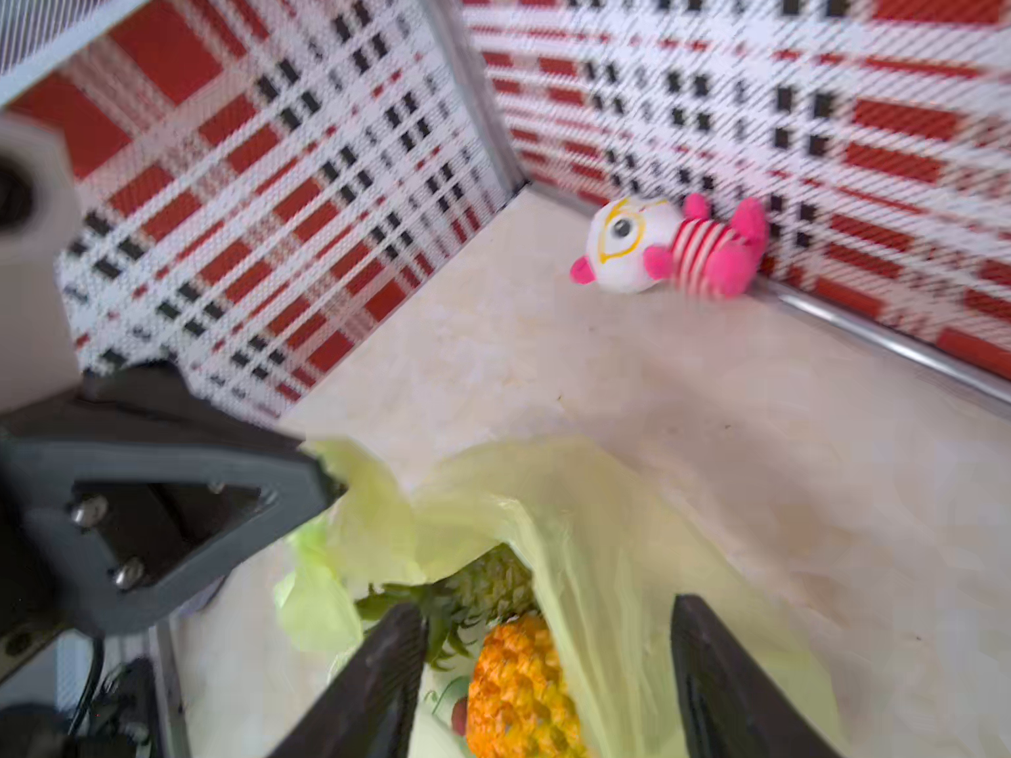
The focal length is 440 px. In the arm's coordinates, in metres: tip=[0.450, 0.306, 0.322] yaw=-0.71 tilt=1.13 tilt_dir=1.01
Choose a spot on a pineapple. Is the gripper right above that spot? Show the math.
Pineapple: pixel (525, 742)
Where the gripper would land: (663, 714)
Offset right in the picture ~ -0.076 m
Offset up in the picture ~ -0.017 m
Picture right, in the arm's axes = (cos(yaw), sin(yaw)) = (cos(-0.71), sin(-0.71)) = (0.758, -0.652)
Picture up, in the arm's axes = (-sin(yaw), cos(yaw)) = (0.652, 0.758)
Move = offset right * picture right + offset up * picture up = -0.076 * (0.758, -0.652) + (-0.017) * (0.652, 0.758) = (-0.069, 0.037) m
New position = tip + move = (0.450, 0.306) + (-0.069, 0.037) = (0.381, 0.343) m
Length of the move = sqrt((-0.069)**2 + 0.037**2) = 0.078 m
Lined up (within 0.02 m)? 0.078 >= 0.02, so no
